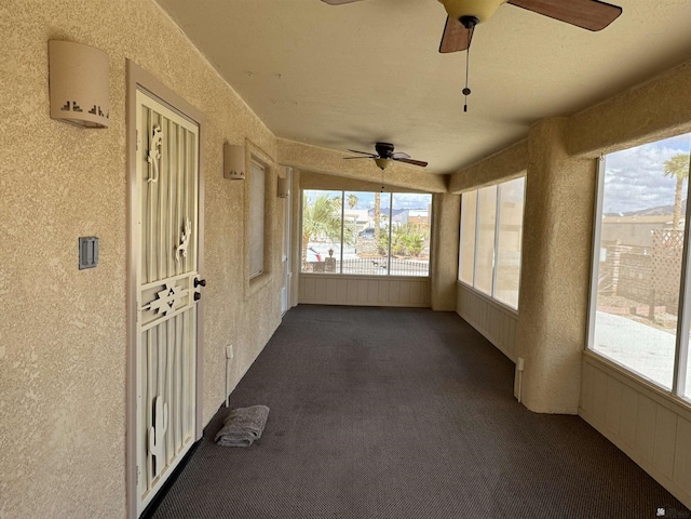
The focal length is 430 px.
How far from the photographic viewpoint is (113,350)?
5.92 feet

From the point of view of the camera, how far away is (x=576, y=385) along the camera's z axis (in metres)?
3.50

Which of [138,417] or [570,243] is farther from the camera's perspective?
[570,243]

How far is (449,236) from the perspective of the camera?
25.0ft

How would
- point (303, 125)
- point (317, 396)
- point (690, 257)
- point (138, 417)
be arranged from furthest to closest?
point (303, 125)
point (317, 396)
point (690, 257)
point (138, 417)

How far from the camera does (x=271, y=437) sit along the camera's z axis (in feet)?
9.86

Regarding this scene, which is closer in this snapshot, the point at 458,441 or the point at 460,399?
the point at 458,441

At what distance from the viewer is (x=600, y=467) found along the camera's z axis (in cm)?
274

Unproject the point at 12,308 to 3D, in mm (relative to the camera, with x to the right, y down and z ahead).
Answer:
(-965, 142, 1250)

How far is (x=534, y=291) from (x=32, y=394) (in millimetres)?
3335

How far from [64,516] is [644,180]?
3.61 meters

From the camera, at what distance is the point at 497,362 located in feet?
16.1

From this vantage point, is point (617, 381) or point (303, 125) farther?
point (303, 125)

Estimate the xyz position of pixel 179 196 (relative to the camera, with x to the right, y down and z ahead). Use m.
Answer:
(-0.95, -0.36, 2.46)

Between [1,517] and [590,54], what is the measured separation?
119 inches

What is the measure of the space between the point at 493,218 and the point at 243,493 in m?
4.61

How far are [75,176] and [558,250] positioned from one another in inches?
127

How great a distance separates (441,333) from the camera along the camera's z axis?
20.2 ft

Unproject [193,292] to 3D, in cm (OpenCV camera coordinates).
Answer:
(-95, 21, 269)

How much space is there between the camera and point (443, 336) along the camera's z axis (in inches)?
236

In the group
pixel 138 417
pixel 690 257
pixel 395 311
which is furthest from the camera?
pixel 395 311

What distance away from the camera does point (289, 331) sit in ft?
19.8

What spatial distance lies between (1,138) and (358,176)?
202 inches
